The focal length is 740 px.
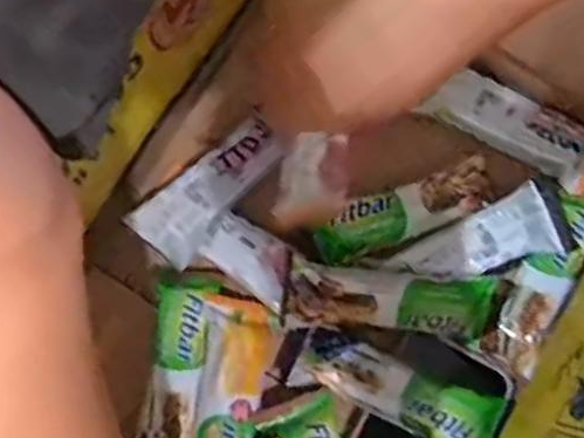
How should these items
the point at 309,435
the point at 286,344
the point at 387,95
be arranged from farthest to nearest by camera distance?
the point at 286,344, the point at 309,435, the point at 387,95

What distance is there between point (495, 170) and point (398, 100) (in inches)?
7.68

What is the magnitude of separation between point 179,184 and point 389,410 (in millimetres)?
188

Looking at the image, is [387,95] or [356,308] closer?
[387,95]

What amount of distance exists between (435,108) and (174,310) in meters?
0.21

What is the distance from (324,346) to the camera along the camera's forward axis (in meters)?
0.46

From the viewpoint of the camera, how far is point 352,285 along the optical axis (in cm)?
44.1

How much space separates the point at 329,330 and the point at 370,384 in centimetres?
4.2

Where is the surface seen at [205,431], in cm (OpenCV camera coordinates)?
(-5.2, 12.6, 43.9)

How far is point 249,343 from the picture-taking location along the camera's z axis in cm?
45.5

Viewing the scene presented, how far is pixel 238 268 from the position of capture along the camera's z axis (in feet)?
1.56

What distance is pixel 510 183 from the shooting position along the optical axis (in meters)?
0.50

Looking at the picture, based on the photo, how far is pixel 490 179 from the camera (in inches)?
19.63

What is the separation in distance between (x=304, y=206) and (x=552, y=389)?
0.16 metres

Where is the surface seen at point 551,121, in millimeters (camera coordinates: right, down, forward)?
(171, -64, 494)

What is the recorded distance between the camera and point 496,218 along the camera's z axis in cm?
46.3

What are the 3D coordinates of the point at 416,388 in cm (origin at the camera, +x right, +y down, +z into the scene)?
(7.3, 10.0, 44.0)

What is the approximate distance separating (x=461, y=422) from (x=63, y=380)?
30.9cm

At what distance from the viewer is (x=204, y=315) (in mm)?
456

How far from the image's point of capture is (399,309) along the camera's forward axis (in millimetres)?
449

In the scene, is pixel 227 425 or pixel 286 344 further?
pixel 286 344

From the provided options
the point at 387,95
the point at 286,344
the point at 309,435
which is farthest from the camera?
the point at 286,344

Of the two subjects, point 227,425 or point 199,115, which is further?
point 199,115
